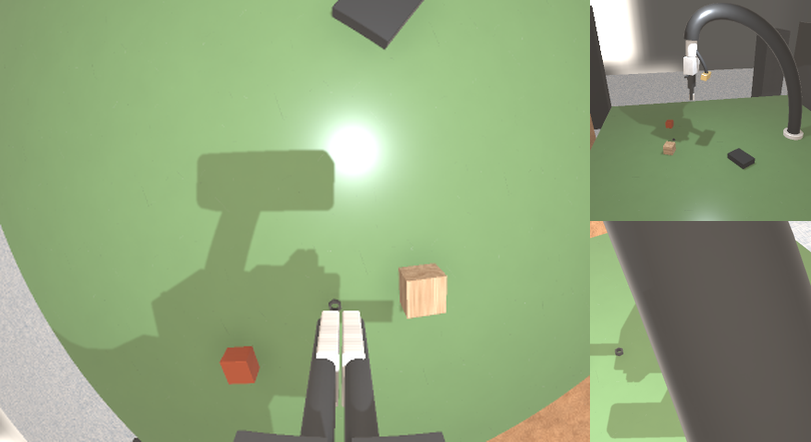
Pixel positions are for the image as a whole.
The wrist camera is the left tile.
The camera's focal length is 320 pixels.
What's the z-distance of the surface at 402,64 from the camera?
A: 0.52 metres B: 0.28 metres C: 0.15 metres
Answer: B
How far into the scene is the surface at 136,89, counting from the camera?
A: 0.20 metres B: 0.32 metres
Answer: B
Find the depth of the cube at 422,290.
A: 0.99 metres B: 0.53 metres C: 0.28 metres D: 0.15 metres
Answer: C
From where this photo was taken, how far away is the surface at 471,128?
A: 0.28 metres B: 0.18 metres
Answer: A
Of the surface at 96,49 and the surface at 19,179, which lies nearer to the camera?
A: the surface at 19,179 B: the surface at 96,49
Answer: B
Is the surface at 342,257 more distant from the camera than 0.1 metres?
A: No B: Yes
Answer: B
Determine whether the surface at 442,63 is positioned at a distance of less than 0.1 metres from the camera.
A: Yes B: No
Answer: B
